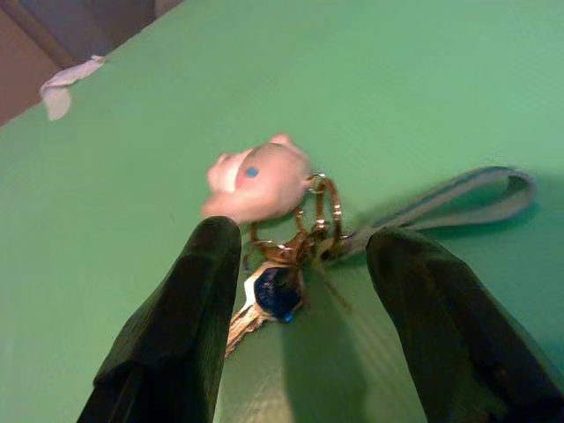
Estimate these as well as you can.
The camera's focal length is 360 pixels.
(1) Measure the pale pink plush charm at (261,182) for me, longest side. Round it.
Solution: Around 4 centimeters long.
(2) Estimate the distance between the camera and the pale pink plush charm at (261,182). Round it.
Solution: Depth: 12 centimeters.
